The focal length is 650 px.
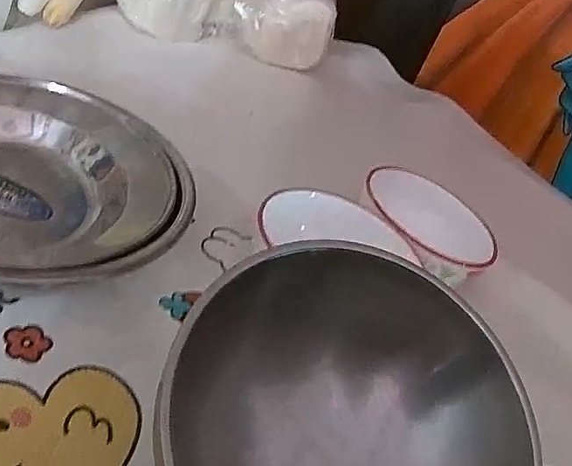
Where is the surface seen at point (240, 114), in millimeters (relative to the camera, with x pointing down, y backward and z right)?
(-87, -477, -32)

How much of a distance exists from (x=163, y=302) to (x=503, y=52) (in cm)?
76.9

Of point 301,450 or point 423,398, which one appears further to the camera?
point 423,398

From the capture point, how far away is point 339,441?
0.196m

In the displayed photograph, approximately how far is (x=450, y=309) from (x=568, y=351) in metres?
0.242

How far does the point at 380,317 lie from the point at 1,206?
0.182 meters

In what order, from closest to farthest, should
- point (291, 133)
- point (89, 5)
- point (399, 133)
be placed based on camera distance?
1. point (291, 133)
2. point (89, 5)
3. point (399, 133)

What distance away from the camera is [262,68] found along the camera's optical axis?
0.570 metres

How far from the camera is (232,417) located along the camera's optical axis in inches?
7.00

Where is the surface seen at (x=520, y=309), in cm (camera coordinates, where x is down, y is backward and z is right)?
(4.5, -41.8, 15.8)

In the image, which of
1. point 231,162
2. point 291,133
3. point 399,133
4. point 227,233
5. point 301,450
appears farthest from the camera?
point 399,133

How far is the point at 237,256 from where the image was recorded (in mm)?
339

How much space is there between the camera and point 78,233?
0.940 ft

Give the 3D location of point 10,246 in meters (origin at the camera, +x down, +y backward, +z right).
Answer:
(0.003, -0.264, -0.118)

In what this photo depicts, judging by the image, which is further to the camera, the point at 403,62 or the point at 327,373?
the point at 403,62

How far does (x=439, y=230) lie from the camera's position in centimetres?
40.2

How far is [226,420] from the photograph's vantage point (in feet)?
0.578

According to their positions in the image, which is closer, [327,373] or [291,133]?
[327,373]

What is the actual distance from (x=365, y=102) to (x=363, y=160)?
127mm

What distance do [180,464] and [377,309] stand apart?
0.084 m

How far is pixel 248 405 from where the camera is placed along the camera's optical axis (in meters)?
0.184

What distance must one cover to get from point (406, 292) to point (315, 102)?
365 mm

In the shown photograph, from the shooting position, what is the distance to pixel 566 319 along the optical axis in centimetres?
43.3
